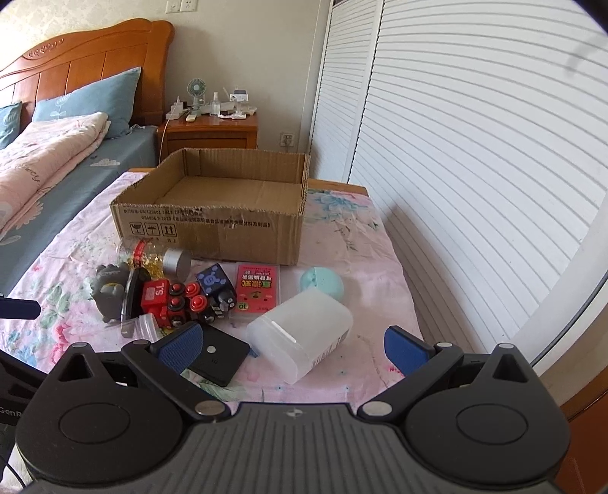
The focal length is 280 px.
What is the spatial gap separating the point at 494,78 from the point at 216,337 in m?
0.53

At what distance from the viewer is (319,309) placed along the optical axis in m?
0.26

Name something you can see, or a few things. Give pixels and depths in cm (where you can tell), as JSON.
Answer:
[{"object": "wooden nightstand", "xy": [213, 133], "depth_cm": 115.2}, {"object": "red toy train", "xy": [175, 304], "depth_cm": 26.1}, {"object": "teal case", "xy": [322, 283]}, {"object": "bed", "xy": [57, 179], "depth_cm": 68.0}, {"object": "frosted white container", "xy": [300, 331], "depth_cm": 24.0}, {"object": "black flat box", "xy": [219, 355], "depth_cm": 24.7}]

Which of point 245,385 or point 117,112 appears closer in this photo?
point 245,385

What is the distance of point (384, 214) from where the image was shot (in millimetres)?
701

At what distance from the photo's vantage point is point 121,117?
3.321 ft

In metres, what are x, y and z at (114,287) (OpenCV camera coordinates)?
(-0.191, 0.028, 0.255)

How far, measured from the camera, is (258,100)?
1.43 m

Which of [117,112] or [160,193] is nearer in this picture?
[160,193]

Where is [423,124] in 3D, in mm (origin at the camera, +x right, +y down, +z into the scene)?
(267, -286, 502)

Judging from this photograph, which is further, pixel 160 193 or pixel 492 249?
pixel 160 193

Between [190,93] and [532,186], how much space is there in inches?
57.10

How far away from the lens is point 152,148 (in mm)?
1103

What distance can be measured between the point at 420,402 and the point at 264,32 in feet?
5.55

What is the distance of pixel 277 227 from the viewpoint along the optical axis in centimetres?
32.1

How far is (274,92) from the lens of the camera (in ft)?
4.62

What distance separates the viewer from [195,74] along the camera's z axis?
48.98 inches

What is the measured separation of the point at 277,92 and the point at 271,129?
0.23 m
